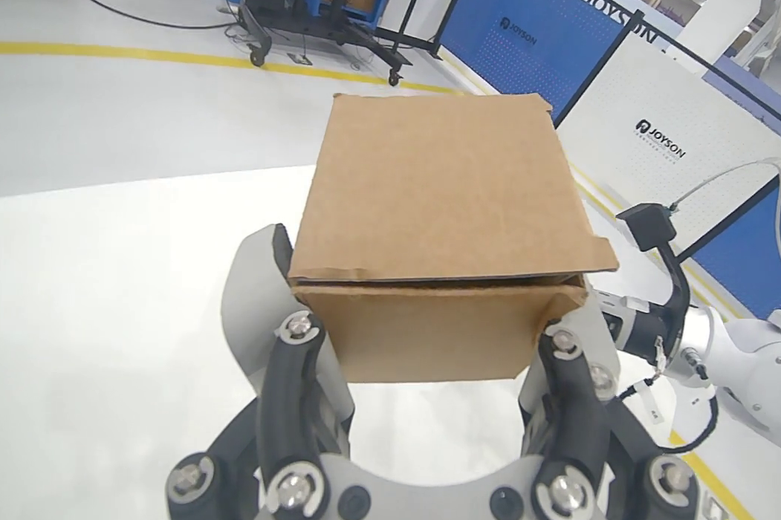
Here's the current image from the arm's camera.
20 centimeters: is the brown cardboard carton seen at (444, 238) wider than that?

no

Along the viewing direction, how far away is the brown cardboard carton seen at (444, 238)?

It's 9.6 centimeters away.

